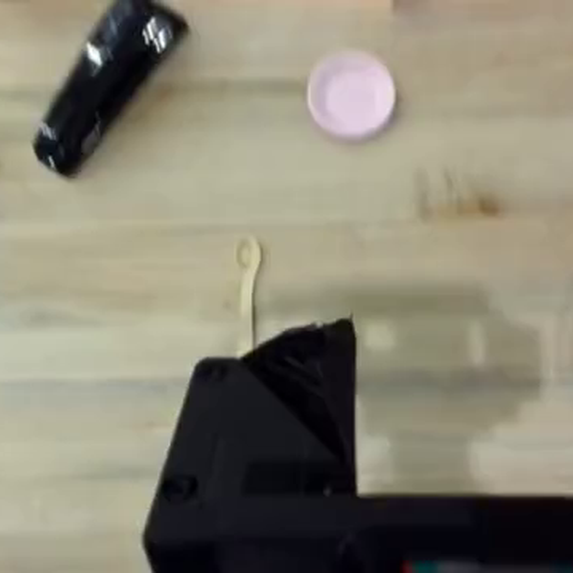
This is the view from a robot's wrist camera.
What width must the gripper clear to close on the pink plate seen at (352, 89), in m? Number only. 0.079
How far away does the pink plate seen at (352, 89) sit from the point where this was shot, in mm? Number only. 528
